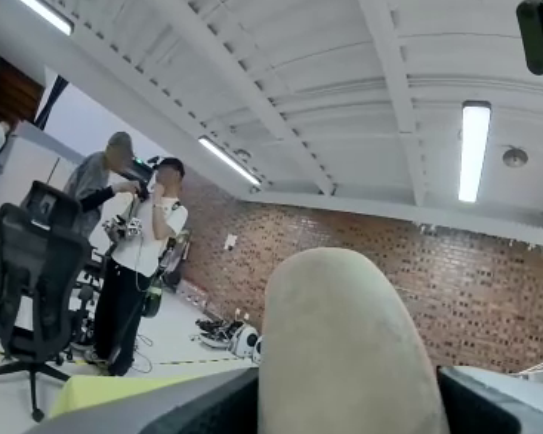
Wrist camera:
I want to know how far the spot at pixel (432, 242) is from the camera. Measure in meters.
~2.285 meters

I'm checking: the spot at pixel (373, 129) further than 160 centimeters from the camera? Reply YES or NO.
YES

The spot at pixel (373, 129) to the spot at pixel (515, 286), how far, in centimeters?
~242.4 centimeters

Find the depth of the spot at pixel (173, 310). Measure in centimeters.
~378.6 centimeters

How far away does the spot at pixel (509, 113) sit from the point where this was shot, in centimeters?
~109.5 centimeters

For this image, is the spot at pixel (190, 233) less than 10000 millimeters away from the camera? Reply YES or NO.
YES

